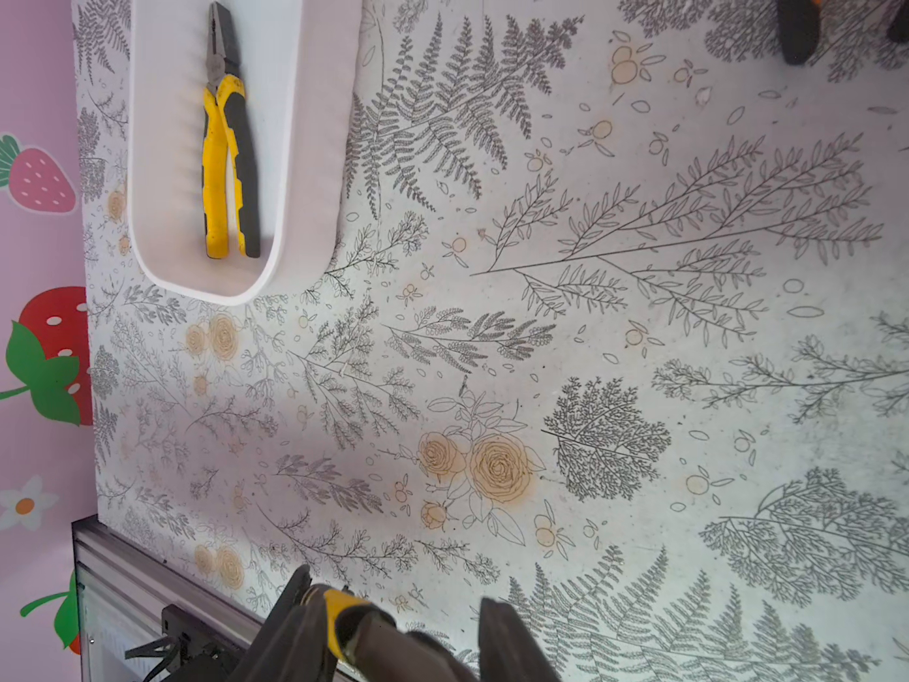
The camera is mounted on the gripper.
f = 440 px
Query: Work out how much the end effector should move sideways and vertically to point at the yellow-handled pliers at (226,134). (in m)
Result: Depth aside, aligning with the yellow-handled pliers at (226,134) needs a move of 0.130 meters left and 0.096 meters up.
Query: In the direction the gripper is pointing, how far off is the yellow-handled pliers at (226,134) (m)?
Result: The remaining forward travel before the fingers are even with the yellow-handled pliers at (226,134) is 0.307 meters.
